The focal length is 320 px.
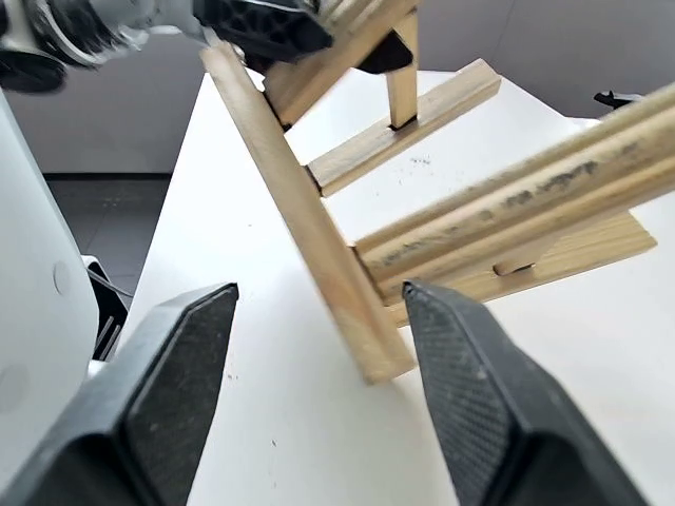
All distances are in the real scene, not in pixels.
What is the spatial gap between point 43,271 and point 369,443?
221mm

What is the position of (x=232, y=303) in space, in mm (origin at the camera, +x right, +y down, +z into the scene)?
(-30, 10, 96)

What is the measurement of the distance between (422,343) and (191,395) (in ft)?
0.195

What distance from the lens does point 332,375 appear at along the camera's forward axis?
25.6cm

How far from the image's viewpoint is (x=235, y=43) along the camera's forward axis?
203mm

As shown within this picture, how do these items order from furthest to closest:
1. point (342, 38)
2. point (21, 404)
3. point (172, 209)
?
point (172, 209), point (342, 38), point (21, 404)

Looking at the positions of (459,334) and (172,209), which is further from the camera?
(172,209)

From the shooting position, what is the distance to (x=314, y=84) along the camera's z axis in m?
0.212

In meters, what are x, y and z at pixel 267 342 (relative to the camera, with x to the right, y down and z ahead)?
(-0.055, 0.061, 0.273)

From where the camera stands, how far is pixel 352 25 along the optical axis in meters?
0.192

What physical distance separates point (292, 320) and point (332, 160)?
149mm

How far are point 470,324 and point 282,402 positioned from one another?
0.672 ft

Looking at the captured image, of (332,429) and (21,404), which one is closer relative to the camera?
(21,404)

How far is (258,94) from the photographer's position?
218 mm

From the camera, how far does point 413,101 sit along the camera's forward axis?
0.843 feet

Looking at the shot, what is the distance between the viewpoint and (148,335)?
2.57 inches

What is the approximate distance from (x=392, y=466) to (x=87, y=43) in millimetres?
399

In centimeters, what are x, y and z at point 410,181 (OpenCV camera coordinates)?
(11.2, -12.7, 45.5)

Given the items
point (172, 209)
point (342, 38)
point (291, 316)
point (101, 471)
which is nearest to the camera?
point (101, 471)

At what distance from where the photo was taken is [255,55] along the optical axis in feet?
0.721

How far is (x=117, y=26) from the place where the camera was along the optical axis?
252 mm

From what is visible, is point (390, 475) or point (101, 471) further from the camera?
point (390, 475)

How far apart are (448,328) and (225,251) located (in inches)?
12.14
